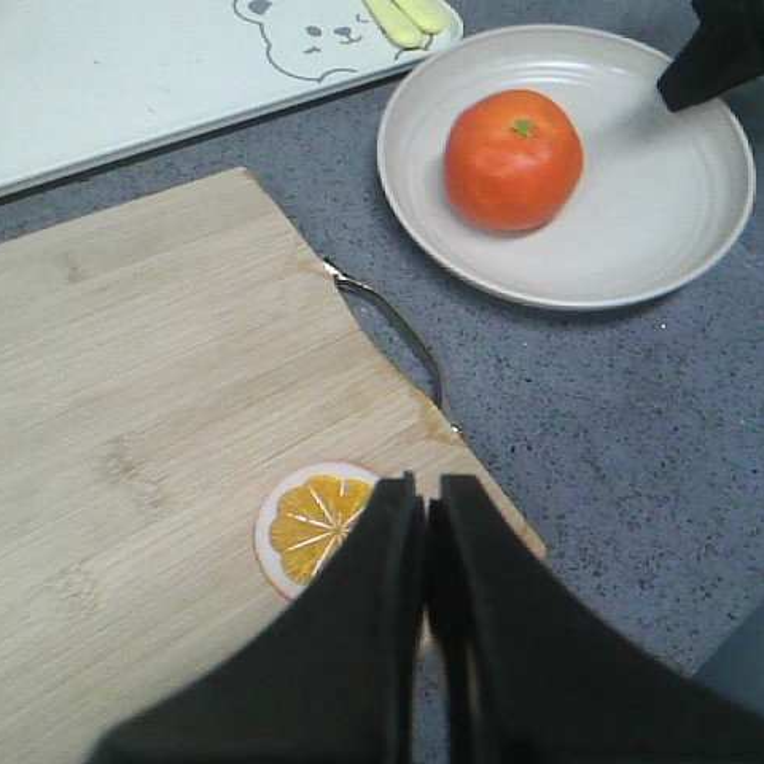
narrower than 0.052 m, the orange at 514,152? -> no
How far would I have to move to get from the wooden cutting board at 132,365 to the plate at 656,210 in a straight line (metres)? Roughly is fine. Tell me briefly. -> About 0.29 m apart.
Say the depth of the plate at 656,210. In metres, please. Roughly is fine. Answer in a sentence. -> I'd estimate 0.44 m.
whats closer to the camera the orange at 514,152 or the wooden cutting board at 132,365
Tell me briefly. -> Closer: the wooden cutting board
